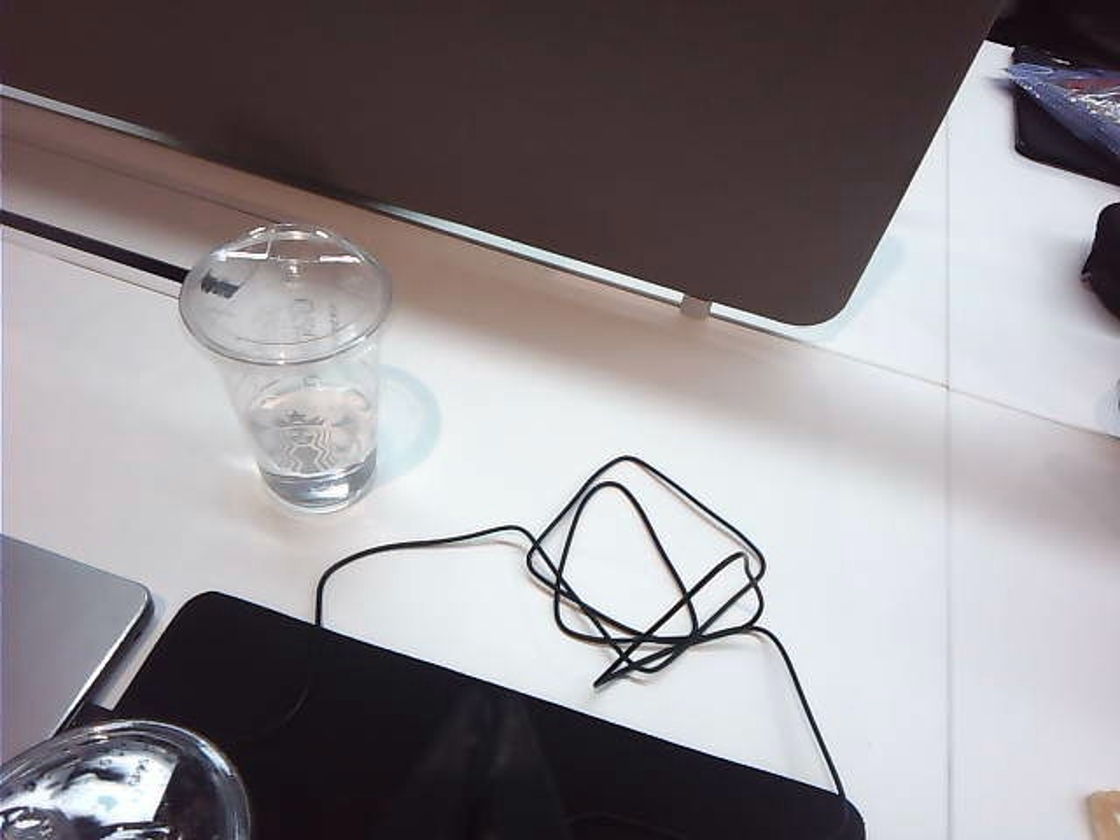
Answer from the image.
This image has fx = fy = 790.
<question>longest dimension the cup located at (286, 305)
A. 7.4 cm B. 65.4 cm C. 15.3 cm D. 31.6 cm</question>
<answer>C. 15.3 cm</answer>
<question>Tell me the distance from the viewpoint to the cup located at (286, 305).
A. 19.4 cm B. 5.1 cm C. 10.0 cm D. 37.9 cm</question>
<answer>D. 37.9 cm</answer>
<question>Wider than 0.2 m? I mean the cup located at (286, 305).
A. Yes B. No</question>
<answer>B. No</answer>
